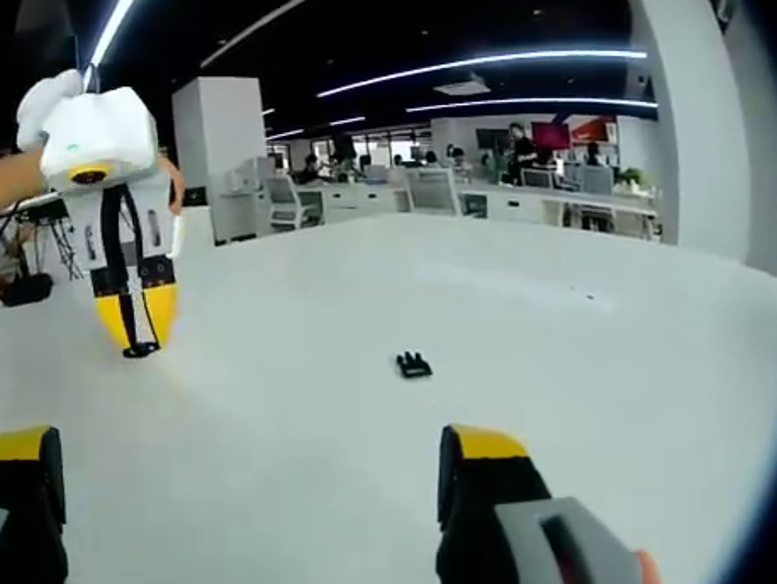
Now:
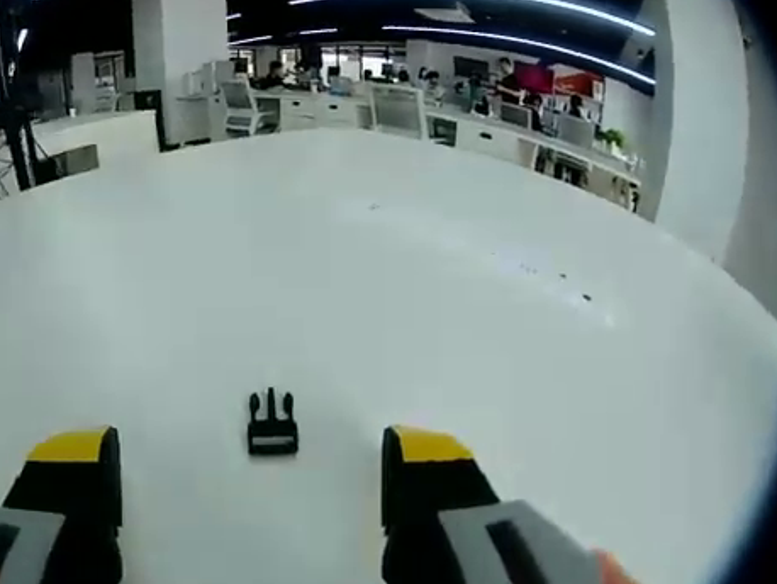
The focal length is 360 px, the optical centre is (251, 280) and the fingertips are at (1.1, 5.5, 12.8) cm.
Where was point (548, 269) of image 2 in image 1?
[580, 295]
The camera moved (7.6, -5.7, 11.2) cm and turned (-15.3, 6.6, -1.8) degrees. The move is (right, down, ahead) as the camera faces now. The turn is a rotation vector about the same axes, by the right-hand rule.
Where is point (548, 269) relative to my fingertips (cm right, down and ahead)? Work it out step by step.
Same point in image 1: (580, 295)
Lens distortion: too large to triangulate
Depth by eye ≈ 22.8 cm
Right of the camera ≈ 25.3 cm
Down from the camera ≈ -0.9 cm
Offset = (right, down, depth) − fingertips = (25.3, -0.9, 22.8) − (1.1, 5.5, 12.8) = (24.2, -6.4, 10.0) cm
Is that point where the fingertips would close? no
